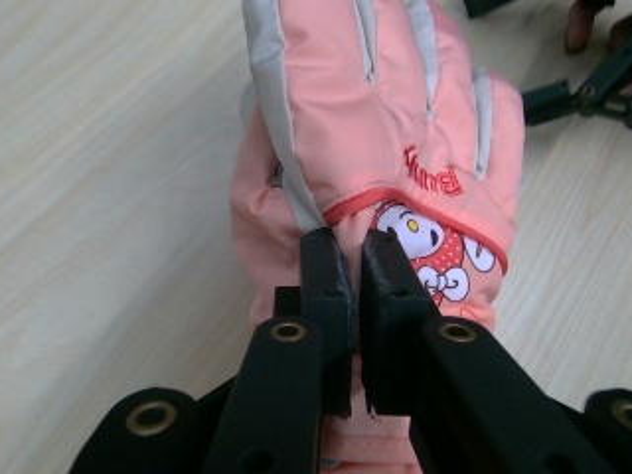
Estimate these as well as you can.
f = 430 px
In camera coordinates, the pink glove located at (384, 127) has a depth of 110 mm.
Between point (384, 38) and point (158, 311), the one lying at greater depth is point (158, 311).
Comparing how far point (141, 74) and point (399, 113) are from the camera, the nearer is point (399, 113).
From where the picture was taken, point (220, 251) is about 203 mm away.
